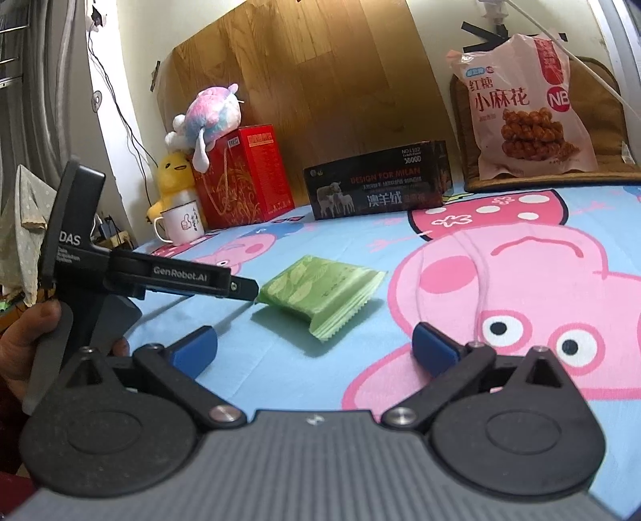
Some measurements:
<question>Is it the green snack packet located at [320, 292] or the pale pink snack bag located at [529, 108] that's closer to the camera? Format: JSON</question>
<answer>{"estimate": "green snack packet"}</answer>
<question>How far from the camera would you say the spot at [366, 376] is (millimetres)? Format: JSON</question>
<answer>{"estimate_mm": 139}</answer>
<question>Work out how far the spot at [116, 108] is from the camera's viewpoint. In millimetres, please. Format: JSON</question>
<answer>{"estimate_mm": 760}</answer>
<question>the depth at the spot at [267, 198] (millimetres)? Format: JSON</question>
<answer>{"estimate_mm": 591}</answer>
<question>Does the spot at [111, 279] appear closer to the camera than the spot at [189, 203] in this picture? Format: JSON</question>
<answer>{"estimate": true}</answer>
